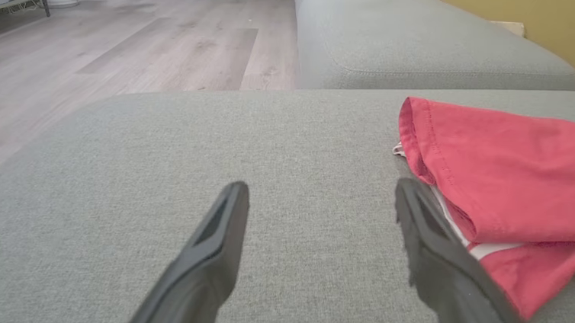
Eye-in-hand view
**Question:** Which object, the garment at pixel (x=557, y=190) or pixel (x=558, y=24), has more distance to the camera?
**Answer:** That's pixel (x=558, y=24).

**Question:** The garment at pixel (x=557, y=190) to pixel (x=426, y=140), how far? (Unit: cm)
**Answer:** I get 10.1 centimetres.

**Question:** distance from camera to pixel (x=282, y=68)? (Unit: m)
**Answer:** I'd say 1.747 metres.

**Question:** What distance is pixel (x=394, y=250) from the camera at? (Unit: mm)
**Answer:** Its depth is about 244 millimetres.

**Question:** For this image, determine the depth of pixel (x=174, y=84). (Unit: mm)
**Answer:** Roughly 1566 millimetres.

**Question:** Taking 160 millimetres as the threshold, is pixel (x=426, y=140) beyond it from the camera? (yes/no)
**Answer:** yes

